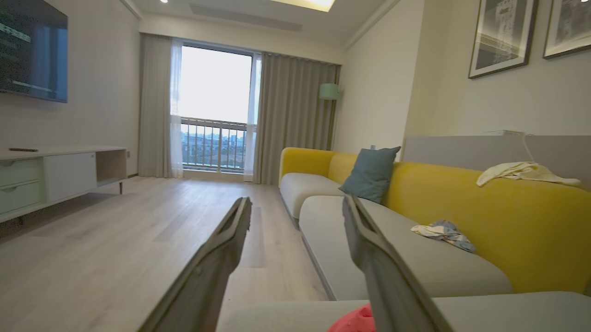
foreground pick, the seat near (508, 313) vs the point at (96, 16):
the seat near (508, 313)
Euclidean distance the point at (551, 194) to the seat near (508, 313):
0.5 m
camera range to the point at (505, 242):
0.8 m
the point at (306, 285) camera range:
1.2 m
